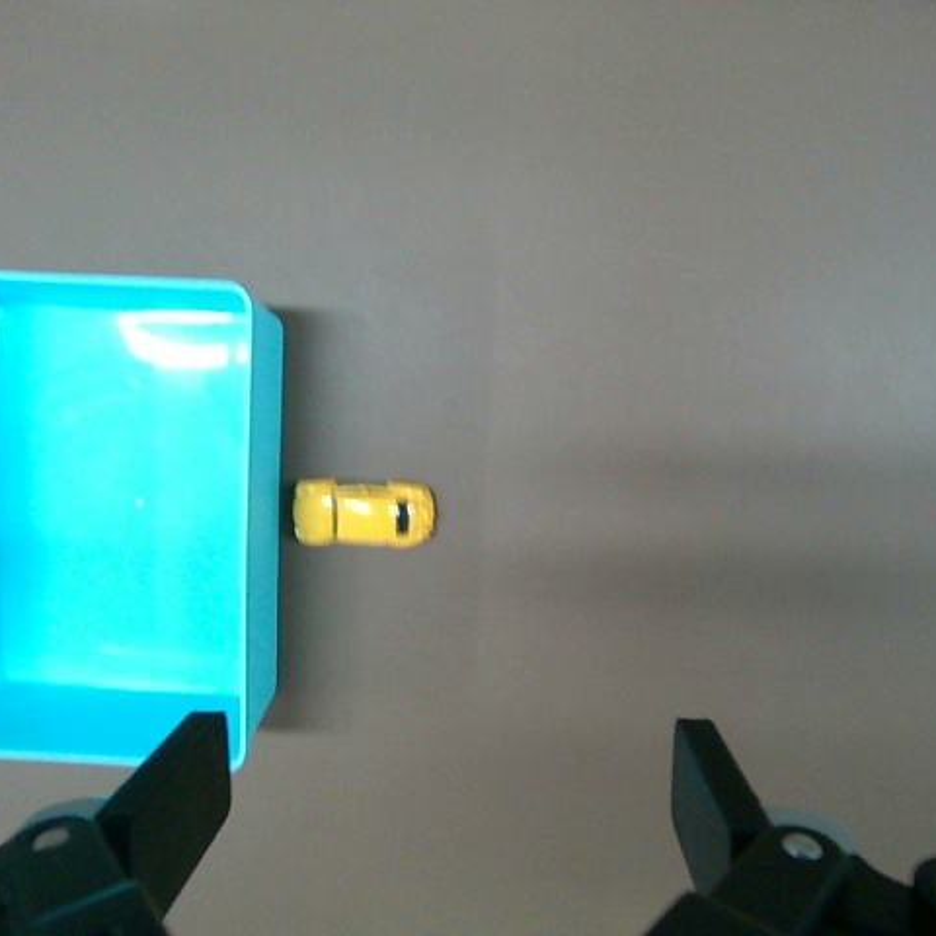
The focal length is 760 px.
Is the car less than 100 cm from where the fingers end? Yes or no? yes
